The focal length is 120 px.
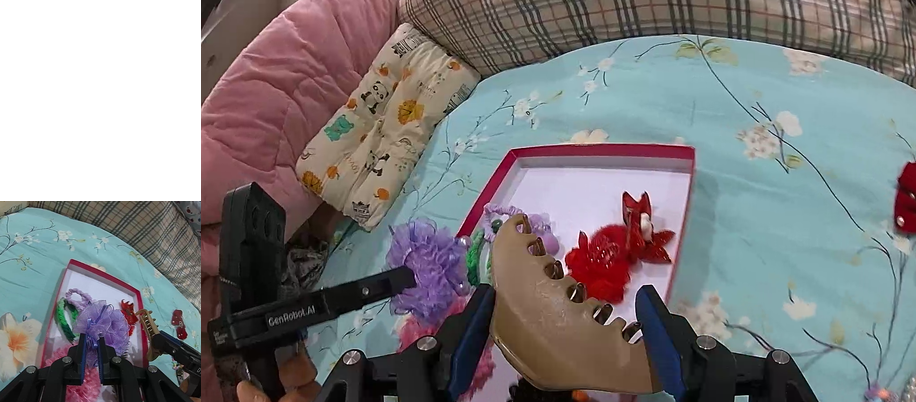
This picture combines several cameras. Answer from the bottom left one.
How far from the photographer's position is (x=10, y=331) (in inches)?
5.46

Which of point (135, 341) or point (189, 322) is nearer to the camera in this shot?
point (135, 341)

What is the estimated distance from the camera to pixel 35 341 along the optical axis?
0.512ft

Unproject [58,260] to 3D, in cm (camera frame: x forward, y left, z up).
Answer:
(26.0, 9.9, 9.9)

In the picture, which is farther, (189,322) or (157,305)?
(189,322)

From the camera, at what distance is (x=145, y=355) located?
23.6 centimetres

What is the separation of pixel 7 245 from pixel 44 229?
12.0 cm

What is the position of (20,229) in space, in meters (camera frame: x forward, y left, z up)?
(0.225, 0.214, 0.203)

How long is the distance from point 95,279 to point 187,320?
499mm

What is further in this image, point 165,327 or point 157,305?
point 157,305

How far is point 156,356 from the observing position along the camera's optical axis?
0.163 metres

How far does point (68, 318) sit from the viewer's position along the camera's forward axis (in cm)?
20.6

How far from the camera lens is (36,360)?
14.0cm

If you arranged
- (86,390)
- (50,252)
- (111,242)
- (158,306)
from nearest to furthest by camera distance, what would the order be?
1. (86,390)
2. (50,252)
3. (111,242)
4. (158,306)

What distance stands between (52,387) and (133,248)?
1.562ft

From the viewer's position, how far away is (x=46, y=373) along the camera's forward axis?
6.5 cm

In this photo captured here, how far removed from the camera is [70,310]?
8.25 inches

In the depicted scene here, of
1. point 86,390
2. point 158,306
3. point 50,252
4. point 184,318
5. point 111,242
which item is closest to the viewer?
point 86,390

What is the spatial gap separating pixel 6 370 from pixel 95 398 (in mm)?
136

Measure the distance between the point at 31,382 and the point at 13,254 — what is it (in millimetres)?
271

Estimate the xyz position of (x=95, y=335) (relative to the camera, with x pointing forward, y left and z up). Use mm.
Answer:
(114, 5, -34)

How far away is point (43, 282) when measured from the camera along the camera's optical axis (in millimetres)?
217

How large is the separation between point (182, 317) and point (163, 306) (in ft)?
0.466
